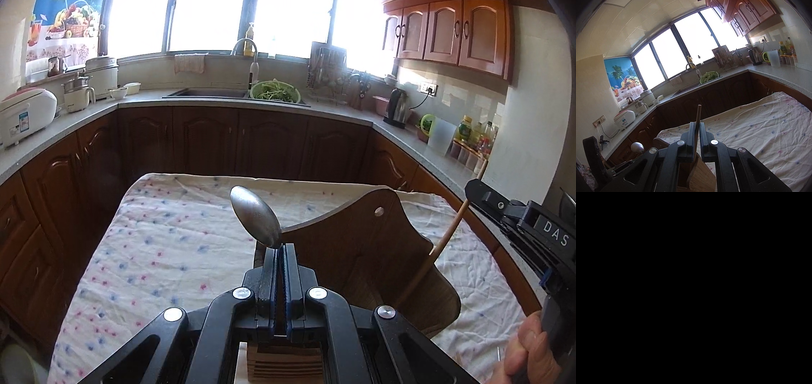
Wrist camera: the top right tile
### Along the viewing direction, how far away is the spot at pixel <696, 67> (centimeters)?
About 147.9 centimeters.

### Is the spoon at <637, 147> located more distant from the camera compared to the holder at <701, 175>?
Yes.

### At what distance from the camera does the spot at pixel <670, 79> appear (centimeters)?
Close to 172.7 centimeters.

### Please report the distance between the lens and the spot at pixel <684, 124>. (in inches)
Roughly 55.0 inches.

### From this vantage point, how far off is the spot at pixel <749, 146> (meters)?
Roughly 0.223 meters.

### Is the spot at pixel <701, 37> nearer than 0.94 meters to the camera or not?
No.

